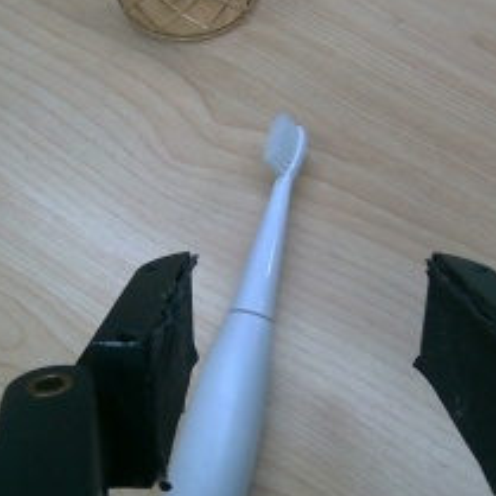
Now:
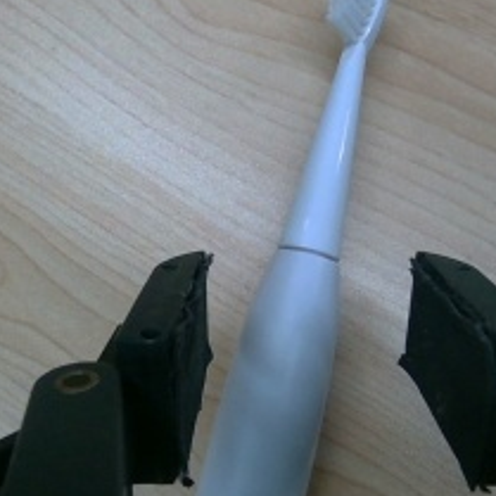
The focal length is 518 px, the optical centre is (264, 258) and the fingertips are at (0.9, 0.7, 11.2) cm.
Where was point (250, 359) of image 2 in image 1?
[204, 391]
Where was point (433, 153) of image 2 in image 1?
[344, 249]
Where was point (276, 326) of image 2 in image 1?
[224, 369]
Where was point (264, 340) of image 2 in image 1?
[214, 380]
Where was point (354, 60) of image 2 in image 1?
[283, 185]
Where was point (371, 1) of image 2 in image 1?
[293, 147]
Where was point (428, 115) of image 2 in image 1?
[339, 223]
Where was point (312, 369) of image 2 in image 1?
[250, 403]
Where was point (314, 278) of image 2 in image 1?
[255, 334]
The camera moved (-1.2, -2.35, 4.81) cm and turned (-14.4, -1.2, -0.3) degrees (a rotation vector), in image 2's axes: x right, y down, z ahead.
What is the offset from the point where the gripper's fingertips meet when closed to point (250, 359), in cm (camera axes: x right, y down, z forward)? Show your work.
Match in image 1: (204, 391)
Lens distortion: small
Corrected for the turn = (204, 391) rotated by (14.4, 1.2, 0.3) degrees = (216, 258)
Disparity in y = 258 - 359 = -101 px
Pixels from centre = 258 - 258 = 0 px
Depth = (focal length * move down - pixels from centre * move ahead) / disparity = (518 * (-2.35) - 0 * 4.81) / (-101) = (-1217.3 - 0) / (-101) = -1217.3 / (-101) = 12.1 cm
Right of the camera = (x - centre x) * depth / focal length = (250 - 264) * 12.1 / 518 = -0.3 cm
Down from the camera = (y - centre y) * depth / focal length = (359 - 258) * 12.1 / 518 = 2.4 cm
From the fingertips = (right, down, depth) - fingertips = (-0.3, 2.4, 12.1) - (0.9, 0.7, 11.2) = (-1.2, 1.7, 0.9) cm
Between the fingers? no
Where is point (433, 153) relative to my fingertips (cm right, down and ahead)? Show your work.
Match in image 1: (344, 249)
Lens distortion: small
Corrected for the turn = (344, 249) rotated by (14.4, 1.2, 0.3) degrees = (359, 116)
Disparity in x = 359 - 433 = -74 px
Pixels from centre = 359 - 264 = 95 px
Depth = (focal length * move right - pixels from centre * move ahead) / disparity = (518 * (-1.2) - 95 * 4.81) / (-74) = (-621.6 - 456.95) / (-74) = -1078.55 / (-74) = 14.6 cm
Right of the camera = (x - centre x) * depth / focal length = (433 - 264) * 14.6 / 518 = 4.8 cm
Down from the camera = (y - centre y) * depth / focal length = (153 - 258) * 14.6 / 518 = -3.0 cm
From the fingertips = (right, down, depth) - fingertips = (4.8, -3.0, 14.6) - (0.9, 0.7, 11.2) = (3.9, -3.7, 3.4) cm
Between the fingers? no
